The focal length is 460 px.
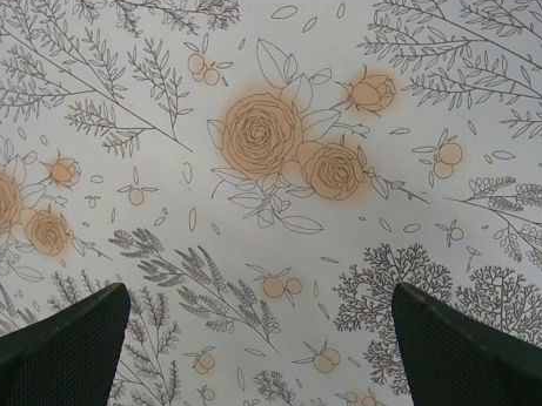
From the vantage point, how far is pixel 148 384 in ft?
0.86

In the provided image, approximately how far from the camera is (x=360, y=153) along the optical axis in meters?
0.22

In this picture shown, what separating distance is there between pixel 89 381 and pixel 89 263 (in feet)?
0.54

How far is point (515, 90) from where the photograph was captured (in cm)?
20.0

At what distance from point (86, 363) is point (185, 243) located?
139 millimetres

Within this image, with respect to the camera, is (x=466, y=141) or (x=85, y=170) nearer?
(x=466, y=141)

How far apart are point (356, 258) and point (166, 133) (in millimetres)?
117

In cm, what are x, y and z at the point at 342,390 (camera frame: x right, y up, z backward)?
(3.7, -9.8, -23.4)

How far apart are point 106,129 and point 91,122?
0.01 m

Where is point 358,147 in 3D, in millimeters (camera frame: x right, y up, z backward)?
(41, 26, -219)

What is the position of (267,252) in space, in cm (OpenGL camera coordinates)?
(-0.2, -2.6, -23.6)

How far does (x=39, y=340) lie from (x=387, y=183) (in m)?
0.17

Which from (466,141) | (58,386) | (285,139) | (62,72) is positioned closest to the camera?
(58,386)

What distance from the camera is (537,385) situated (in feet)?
0.23

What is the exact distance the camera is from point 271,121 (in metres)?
0.23

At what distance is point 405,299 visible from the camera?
135 millimetres

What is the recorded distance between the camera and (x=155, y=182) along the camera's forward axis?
24.7 centimetres

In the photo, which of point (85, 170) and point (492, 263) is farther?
point (85, 170)

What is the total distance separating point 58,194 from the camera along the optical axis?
10.38 inches

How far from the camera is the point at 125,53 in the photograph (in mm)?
243

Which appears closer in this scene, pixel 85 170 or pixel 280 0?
pixel 280 0

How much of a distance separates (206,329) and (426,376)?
156 millimetres

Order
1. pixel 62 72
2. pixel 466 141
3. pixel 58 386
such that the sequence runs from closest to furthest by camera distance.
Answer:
pixel 58 386 → pixel 466 141 → pixel 62 72
